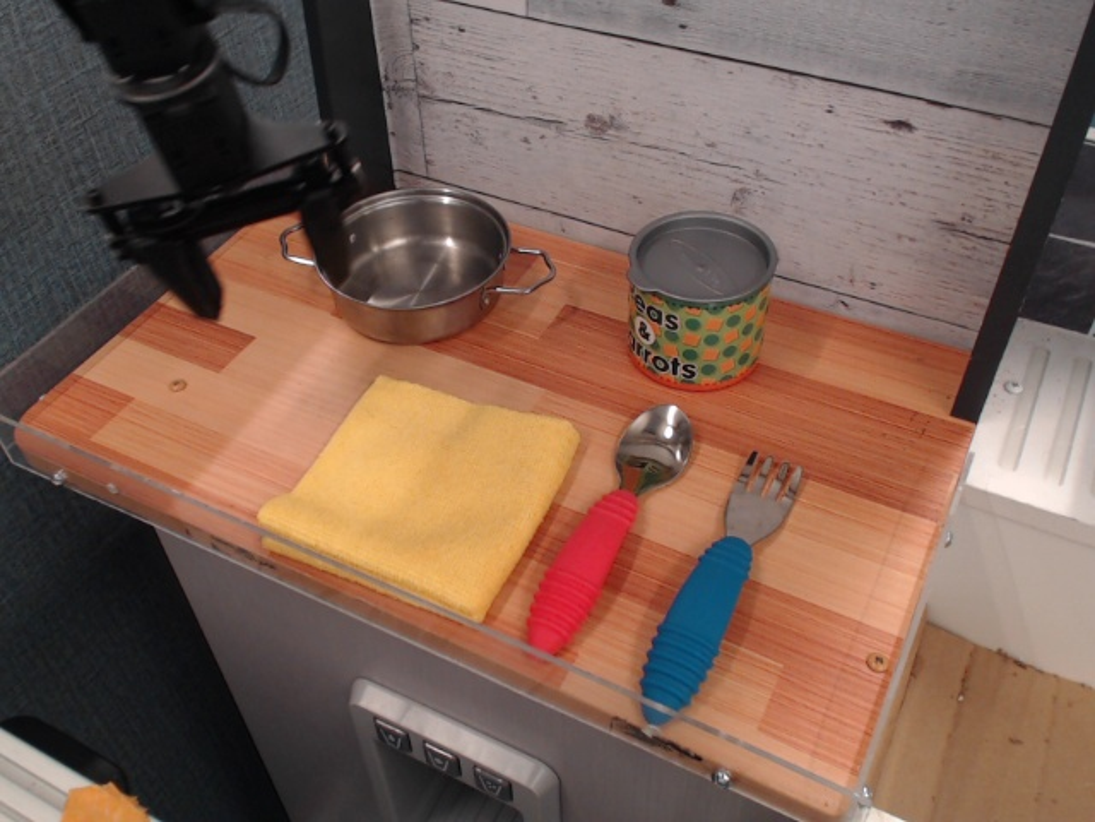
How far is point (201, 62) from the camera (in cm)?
35.8
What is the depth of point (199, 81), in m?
0.35
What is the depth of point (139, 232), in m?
0.40
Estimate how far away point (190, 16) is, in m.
0.35
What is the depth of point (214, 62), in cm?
35.7
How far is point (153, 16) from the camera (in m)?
0.34
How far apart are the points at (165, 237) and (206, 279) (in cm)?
3.7
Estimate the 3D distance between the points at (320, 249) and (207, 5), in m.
0.10
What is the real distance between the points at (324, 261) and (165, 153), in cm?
7.6
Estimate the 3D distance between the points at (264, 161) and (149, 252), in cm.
5.8
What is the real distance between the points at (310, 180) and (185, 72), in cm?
6.6
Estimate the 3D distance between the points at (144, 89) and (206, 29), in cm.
3.4
